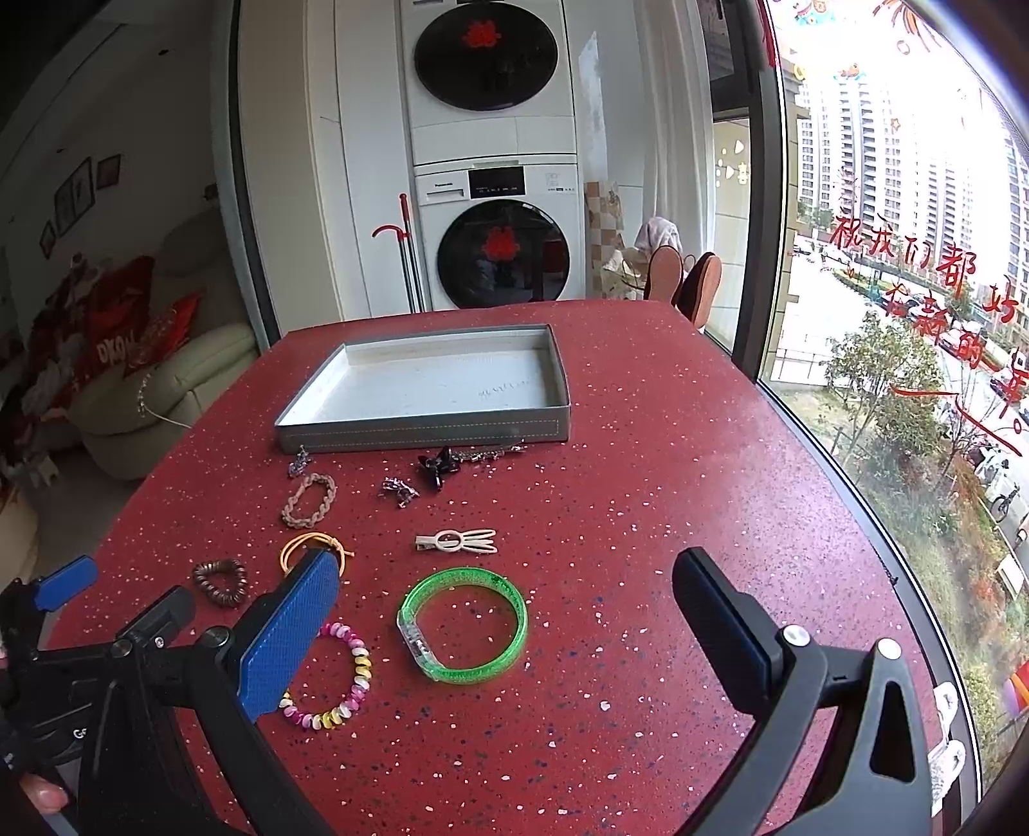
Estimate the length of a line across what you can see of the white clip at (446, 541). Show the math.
Real span ≈ 5.5 cm
Edge pixels: (415, 541), (494, 541)
Span in the image = 494 - 415 = 79 px
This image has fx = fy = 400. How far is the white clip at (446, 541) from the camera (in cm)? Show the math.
Distance = focal length · real span / span in the image = 400 · 5.5 / 79 = 27.8 cm
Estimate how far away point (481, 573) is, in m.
0.236
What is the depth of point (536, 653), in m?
0.199
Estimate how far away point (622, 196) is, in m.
1.291
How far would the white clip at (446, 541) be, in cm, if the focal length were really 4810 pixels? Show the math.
Distance = focal length · real span / span in the image = 4810 · 5.5 / 79 = 334.9 cm
